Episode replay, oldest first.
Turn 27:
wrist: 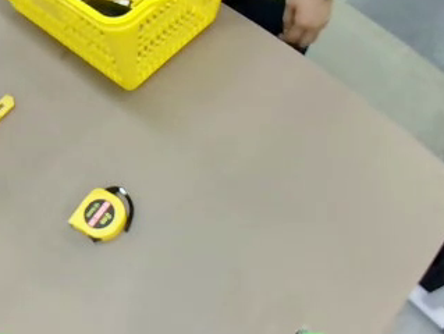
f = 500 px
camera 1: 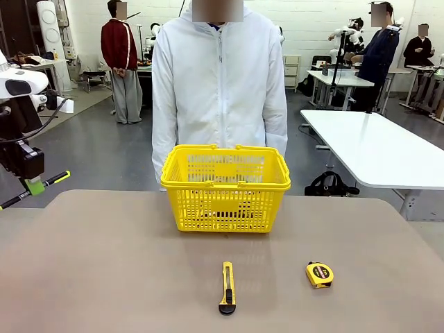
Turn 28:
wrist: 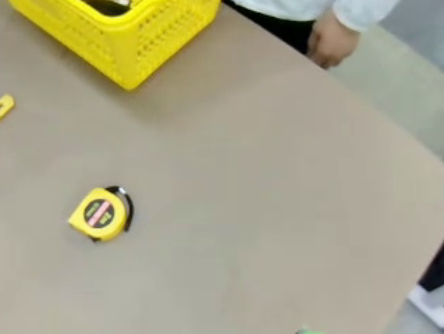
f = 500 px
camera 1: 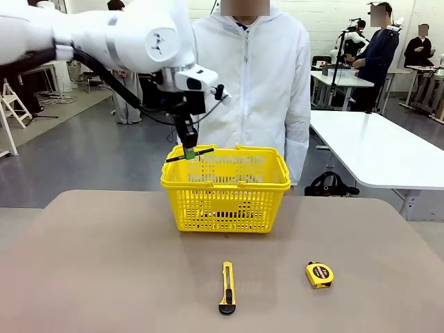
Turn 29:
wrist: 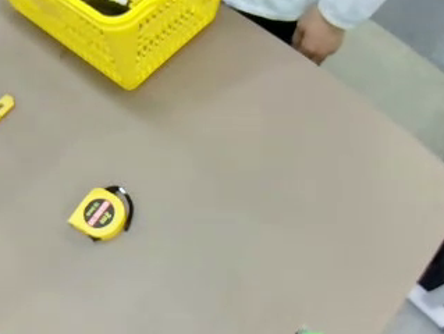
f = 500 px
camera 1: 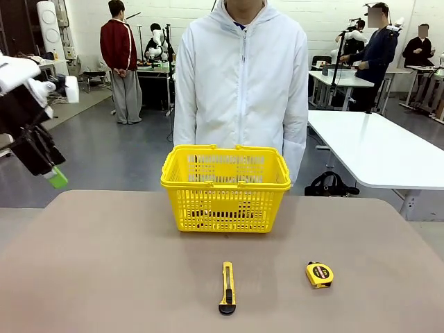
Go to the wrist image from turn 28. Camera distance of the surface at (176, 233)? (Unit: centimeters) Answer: 61 centimeters
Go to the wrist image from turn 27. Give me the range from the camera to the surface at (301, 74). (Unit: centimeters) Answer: 73 centimeters
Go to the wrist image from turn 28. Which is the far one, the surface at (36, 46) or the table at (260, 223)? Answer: the surface at (36, 46)
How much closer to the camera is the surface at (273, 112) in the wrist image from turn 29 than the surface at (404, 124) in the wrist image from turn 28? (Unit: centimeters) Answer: 115 centimeters
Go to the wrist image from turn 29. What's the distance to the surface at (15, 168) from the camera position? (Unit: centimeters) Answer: 64 centimeters
